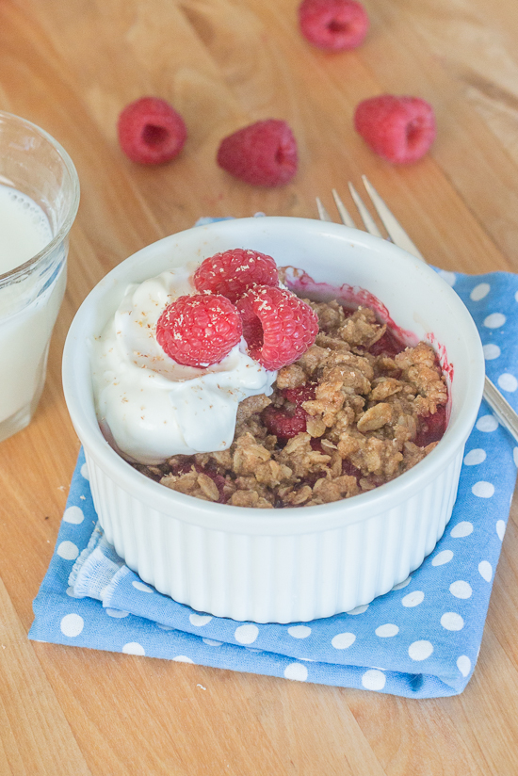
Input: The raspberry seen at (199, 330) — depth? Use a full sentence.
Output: The estimated depth of the raspberry seen at (199, 330) from the camera is 329 millimeters.
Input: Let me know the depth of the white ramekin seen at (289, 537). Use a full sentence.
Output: The camera sees the white ramekin seen at (289, 537) at a depth of 311 millimeters.
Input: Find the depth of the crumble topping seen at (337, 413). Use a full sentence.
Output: The crumble topping seen at (337, 413) sits 340 millimeters from the camera.
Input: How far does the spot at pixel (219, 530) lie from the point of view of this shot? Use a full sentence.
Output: Measured from the camera, the spot at pixel (219, 530) is 312 millimeters away.
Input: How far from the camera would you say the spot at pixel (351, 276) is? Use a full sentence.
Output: From the viewpoint of this photo, the spot at pixel (351, 276) is 373 millimeters away.
